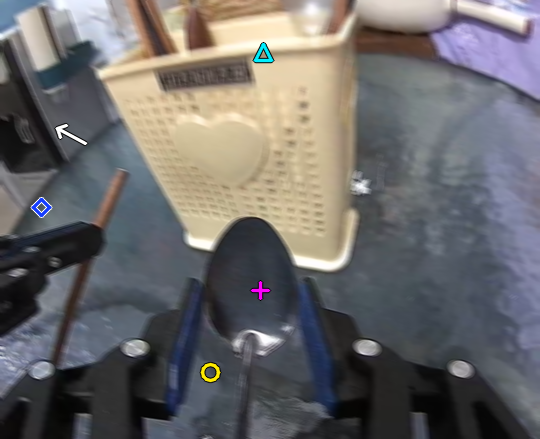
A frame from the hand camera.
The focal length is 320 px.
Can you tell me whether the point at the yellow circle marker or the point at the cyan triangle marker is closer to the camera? The point at the cyan triangle marker.
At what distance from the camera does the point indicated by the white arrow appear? 733 mm.
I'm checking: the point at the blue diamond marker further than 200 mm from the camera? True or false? True.
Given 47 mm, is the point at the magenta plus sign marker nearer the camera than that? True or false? False.
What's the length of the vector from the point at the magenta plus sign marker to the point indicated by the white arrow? 895 mm.
